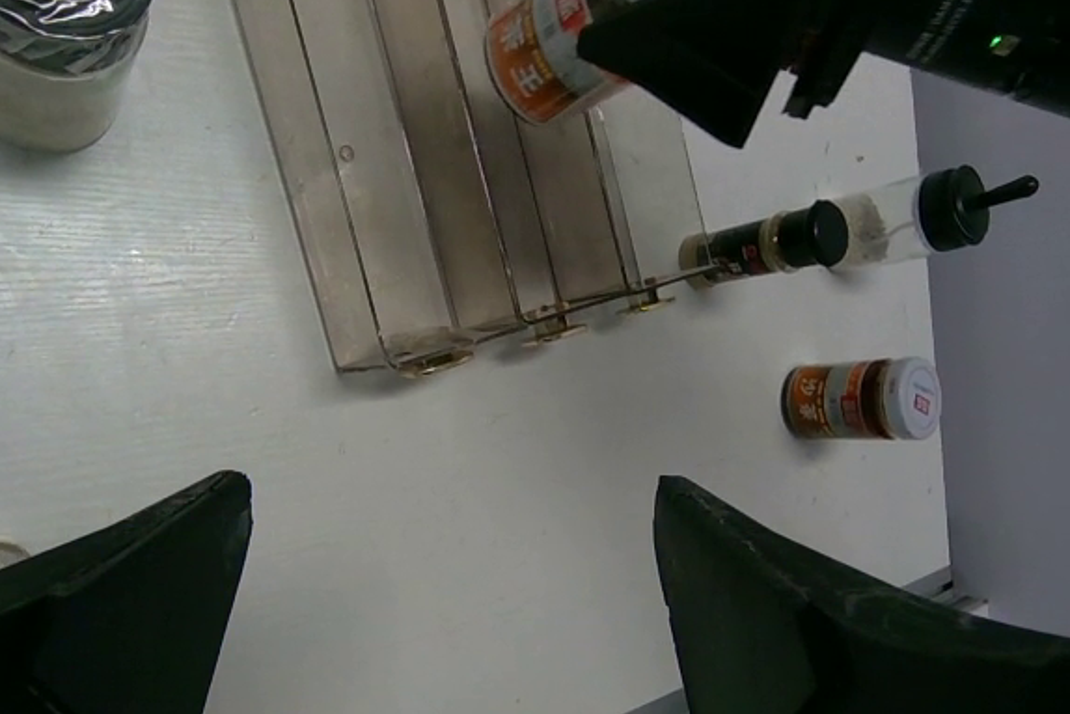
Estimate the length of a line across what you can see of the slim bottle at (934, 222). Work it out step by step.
Real span ≈ 6.0 cm
Edges: (922, 175), (941, 250)
Span in pixels = √((941 - 922)² + (250 - 175)²) = 77 px
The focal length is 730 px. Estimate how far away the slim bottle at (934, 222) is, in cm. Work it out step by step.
Distance = focal length × real span / span in pixels = 730 × 6.0 / 77 = 56.9 cm
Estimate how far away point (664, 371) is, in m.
0.519
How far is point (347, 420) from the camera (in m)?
0.386
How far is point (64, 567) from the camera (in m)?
0.092
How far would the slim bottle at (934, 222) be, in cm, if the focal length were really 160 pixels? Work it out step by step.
Distance = focal length × real span / span in pixels = 160 × 6.0 / 77 = 12.5 cm
